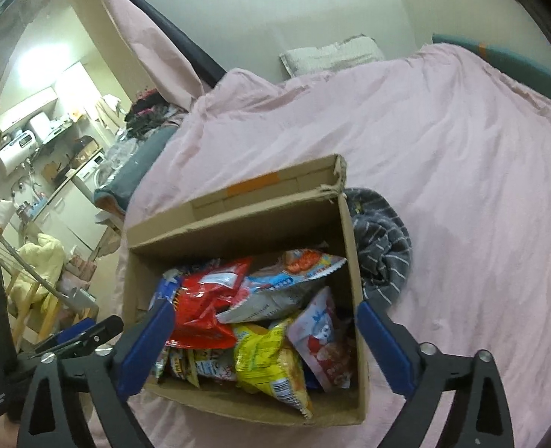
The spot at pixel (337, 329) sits 19 centimeters from the camera.
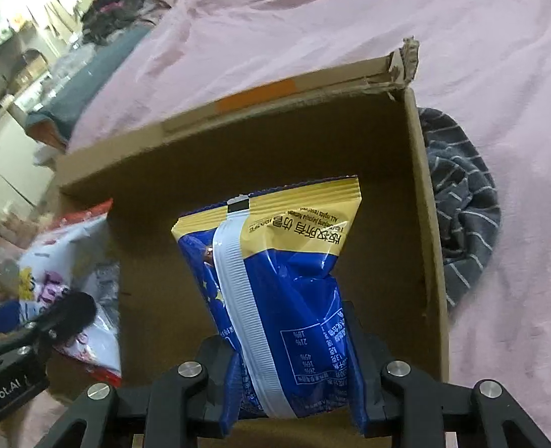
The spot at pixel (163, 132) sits 38 centimeters from the camera.
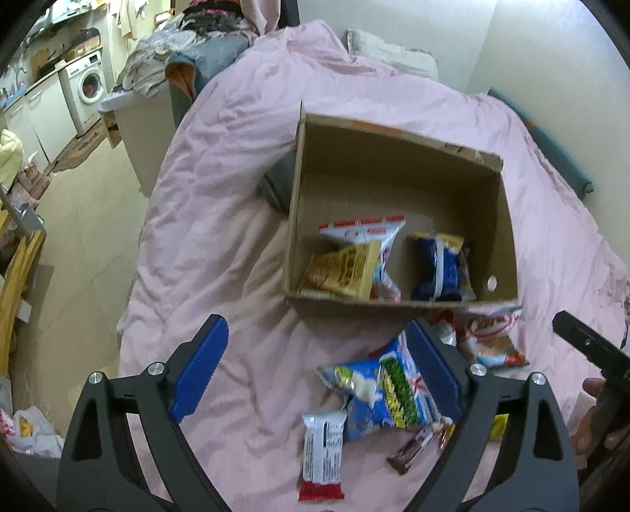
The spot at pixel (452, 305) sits 21 centimeters from the camera.
